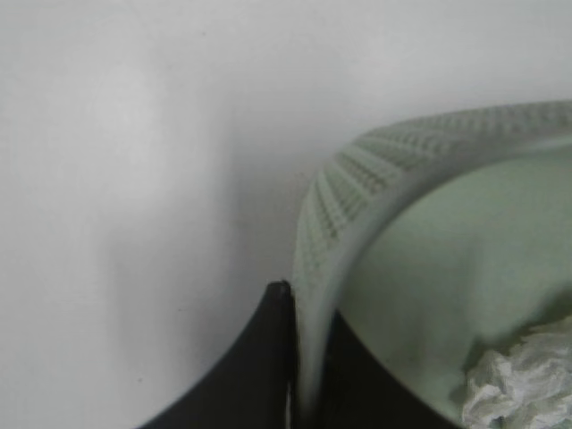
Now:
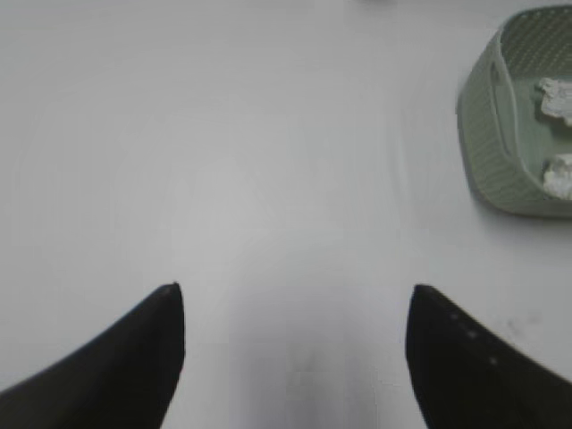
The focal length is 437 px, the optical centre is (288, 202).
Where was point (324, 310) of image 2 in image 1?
out of view
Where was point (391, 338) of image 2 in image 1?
out of view
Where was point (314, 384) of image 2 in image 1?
out of view
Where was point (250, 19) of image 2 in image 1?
out of view
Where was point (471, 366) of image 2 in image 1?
on the gripper
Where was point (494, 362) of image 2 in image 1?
on the gripper
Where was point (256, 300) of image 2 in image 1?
out of view
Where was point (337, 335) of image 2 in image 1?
out of view
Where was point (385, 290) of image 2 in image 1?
out of view
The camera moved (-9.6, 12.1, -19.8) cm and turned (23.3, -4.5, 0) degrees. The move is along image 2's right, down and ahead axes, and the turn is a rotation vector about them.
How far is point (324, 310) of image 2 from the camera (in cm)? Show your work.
In image 1: out of view, so can't triangulate
Estimated depth ≈ 34.1 cm
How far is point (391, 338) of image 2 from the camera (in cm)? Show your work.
In image 1: out of view, so can't triangulate
Estimated depth ≈ 33.7 cm
